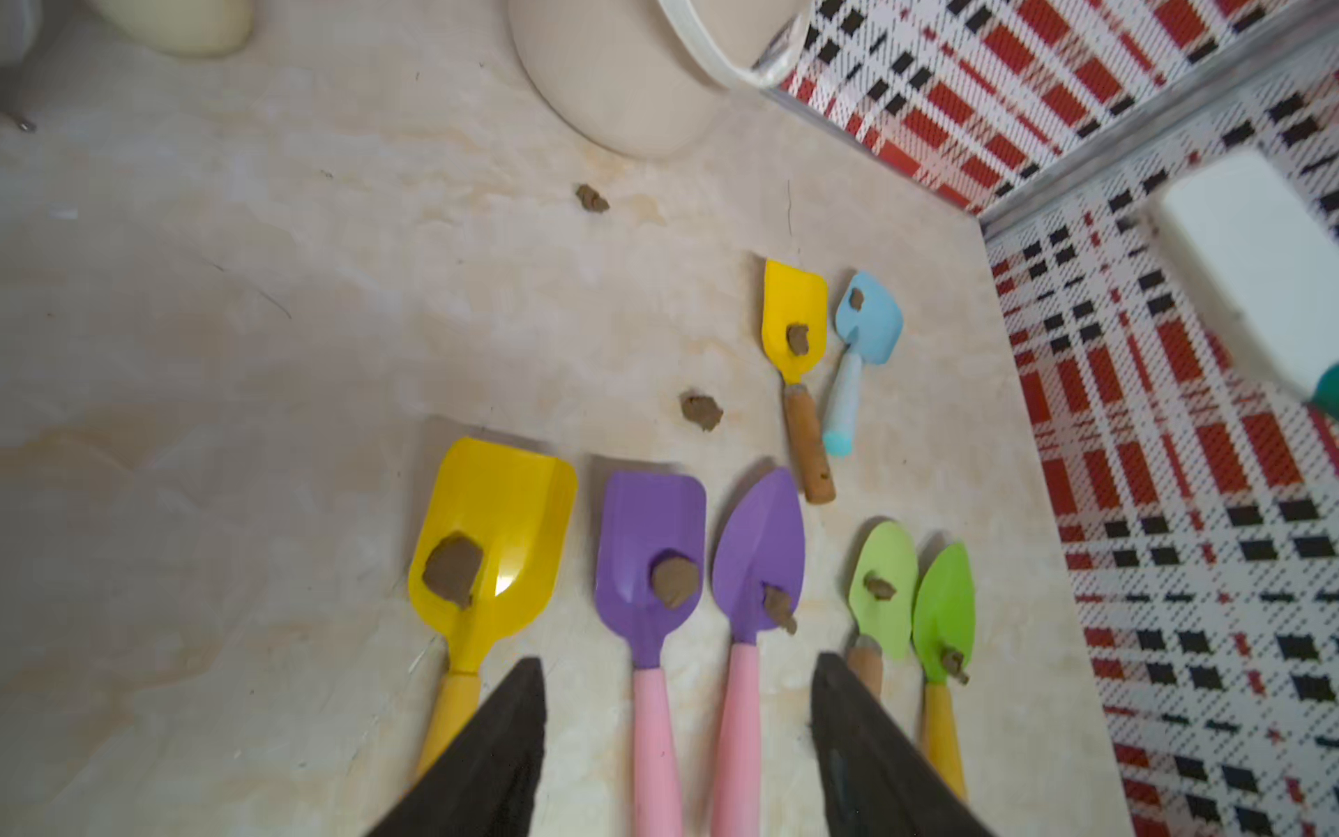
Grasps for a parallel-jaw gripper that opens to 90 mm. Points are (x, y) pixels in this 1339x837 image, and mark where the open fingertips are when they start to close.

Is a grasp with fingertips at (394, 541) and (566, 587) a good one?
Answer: Yes

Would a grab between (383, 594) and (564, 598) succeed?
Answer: Yes

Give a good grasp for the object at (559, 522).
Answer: [[381, 578], [566, 601]]

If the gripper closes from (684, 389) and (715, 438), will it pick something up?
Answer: Yes

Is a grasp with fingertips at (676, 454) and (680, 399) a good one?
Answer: No

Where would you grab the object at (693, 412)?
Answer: [[692, 442], [700, 387]]

